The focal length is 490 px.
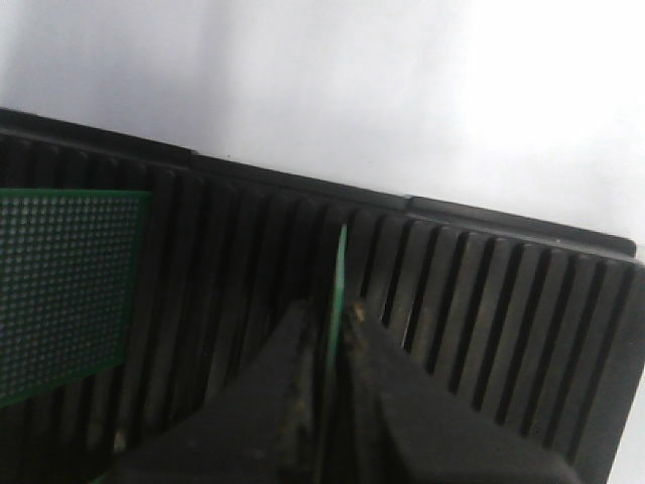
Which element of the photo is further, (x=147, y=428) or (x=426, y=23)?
(x=426, y=23)

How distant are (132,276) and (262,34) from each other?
4.11 inches

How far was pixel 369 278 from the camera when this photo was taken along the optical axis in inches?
6.54

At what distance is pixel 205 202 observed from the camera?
0.538 feet

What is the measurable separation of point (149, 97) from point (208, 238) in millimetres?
70

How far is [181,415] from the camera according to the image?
17.1 cm

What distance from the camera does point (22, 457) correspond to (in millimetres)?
168

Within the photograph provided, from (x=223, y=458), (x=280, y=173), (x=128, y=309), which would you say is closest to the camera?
(x=223, y=458)

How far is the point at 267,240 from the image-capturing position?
164mm

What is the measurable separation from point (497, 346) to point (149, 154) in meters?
0.143

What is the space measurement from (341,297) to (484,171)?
105 millimetres

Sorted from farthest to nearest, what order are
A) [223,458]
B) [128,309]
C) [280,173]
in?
[280,173], [128,309], [223,458]

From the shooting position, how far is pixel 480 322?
0.546ft

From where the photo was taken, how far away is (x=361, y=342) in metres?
0.096

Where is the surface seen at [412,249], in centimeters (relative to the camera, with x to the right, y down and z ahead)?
(3.0, 1.0, 16.4)

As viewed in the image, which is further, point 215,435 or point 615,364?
point 615,364

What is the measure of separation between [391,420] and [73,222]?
4.26 inches

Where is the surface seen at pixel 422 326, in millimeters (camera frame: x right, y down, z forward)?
(33, 36, 166)

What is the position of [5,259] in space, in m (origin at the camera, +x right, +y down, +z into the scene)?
(-0.078, 0.010, 0.122)

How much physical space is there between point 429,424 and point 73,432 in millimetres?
153

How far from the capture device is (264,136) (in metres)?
0.197

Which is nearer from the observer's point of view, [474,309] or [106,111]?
[474,309]

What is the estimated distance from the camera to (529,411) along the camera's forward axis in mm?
171
